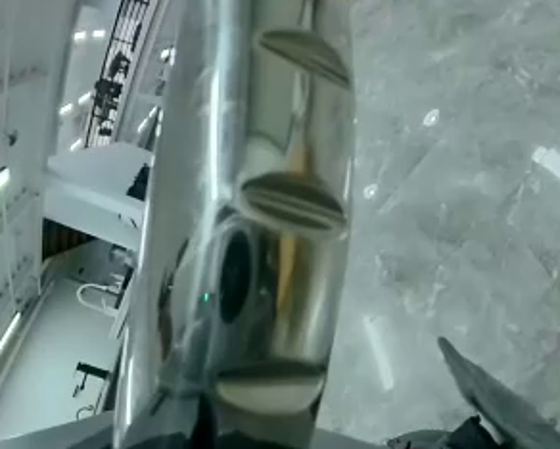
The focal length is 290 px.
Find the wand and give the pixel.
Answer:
(254, 144)

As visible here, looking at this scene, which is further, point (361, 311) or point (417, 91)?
point (417, 91)

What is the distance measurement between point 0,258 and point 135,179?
2601mm

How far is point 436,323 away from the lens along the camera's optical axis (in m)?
0.825

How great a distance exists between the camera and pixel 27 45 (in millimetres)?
2142

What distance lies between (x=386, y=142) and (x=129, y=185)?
4.152m

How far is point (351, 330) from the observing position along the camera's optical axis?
1.088 meters

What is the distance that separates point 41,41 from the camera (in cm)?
234.5

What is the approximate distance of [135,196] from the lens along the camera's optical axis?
13.657ft

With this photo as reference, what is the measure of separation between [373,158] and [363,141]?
0.567 ft

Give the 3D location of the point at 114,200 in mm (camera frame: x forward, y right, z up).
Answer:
(3770, -2362, 416)

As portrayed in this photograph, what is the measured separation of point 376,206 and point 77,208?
472.1 centimetres

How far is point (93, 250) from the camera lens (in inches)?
229.12

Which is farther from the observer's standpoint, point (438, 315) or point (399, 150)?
point (399, 150)

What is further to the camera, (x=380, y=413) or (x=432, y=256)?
(x=432, y=256)

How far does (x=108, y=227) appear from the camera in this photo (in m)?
4.392

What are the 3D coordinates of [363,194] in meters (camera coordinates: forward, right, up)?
(1.403, 0.384, 0.138)

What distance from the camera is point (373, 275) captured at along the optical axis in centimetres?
113.5
